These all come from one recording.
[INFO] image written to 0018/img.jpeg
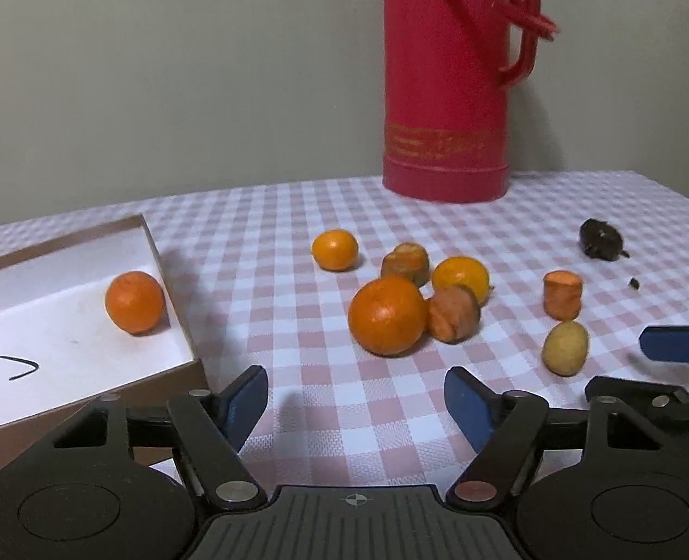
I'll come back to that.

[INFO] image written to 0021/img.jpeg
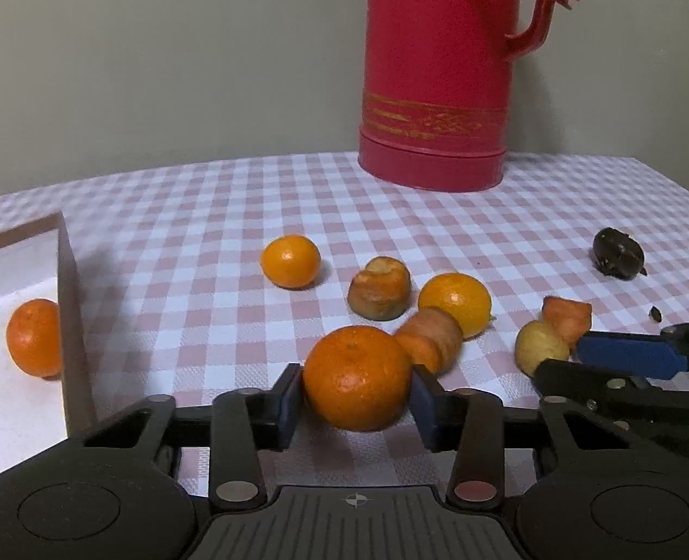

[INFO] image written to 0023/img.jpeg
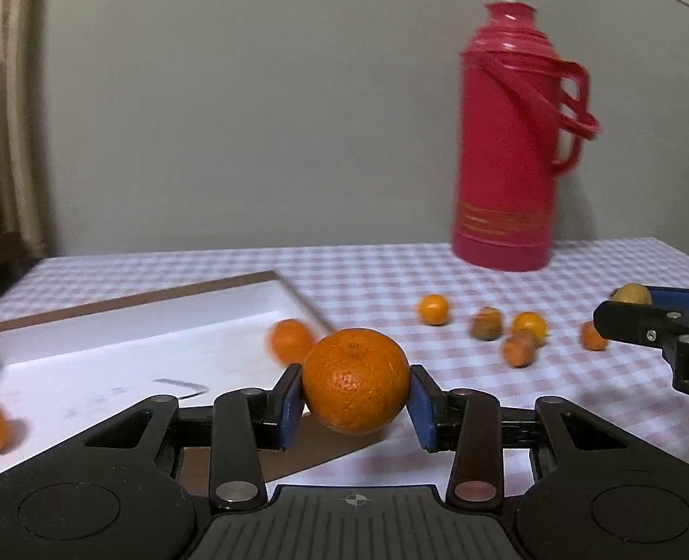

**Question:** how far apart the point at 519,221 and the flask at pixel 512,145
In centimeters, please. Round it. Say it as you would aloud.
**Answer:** Ten centimetres.

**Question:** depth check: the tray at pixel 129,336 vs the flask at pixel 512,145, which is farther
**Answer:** The flask.

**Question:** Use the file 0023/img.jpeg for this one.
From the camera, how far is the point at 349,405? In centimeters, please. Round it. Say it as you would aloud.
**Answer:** Thirteen centimetres.

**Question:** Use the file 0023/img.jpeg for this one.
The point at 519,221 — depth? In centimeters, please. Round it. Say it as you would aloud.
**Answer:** Forty-nine centimetres.

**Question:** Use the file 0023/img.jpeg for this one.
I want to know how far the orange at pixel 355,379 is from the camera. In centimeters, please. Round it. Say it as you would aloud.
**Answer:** Thirteen centimetres.

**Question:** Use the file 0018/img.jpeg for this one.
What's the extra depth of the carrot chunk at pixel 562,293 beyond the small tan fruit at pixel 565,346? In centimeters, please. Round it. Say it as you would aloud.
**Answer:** Five centimetres.

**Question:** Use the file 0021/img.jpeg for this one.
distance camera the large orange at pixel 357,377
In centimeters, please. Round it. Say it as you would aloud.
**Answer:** Thirteen centimetres.

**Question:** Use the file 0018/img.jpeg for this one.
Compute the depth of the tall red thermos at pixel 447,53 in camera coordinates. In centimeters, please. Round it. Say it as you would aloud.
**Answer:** Thirty-five centimetres.

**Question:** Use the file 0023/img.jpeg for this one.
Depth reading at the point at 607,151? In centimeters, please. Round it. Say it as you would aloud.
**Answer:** Sixty centimetres.

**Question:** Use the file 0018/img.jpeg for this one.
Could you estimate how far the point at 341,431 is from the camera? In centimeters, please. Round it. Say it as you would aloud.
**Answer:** Seventeen centimetres.

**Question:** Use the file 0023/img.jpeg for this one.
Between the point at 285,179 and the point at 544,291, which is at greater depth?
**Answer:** The point at 285,179.

